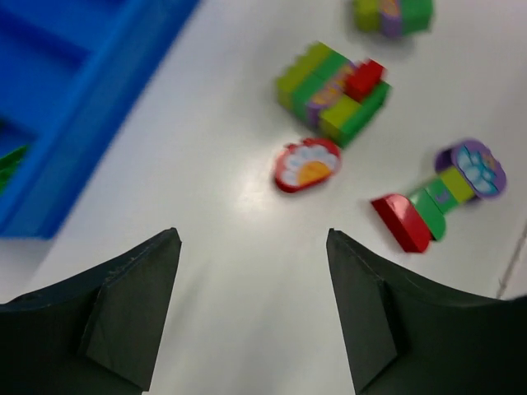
(1) If the yellow brick at (453, 178) were pushed sideways toward the image's nearest edge, would it go right or left?
Solution: Right.
(2) In this frame rotated by 180 degrees, is the yellow-green brick at (319, 51) to the left or right of the yellow brick at (453, 178)?
Solution: Right.
(3) Rotating the picture 90 degrees counterclockwise, which would sit farther left, the lime-green brick at (314, 82) or the yellow brick at (453, 178)?
Solution: The lime-green brick.
(4) Which is nearer to bumping into the top border of the picture: the yellow-green brick at (319, 51) or the yellow brick at (453, 178)?
Solution: The yellow-green brick.
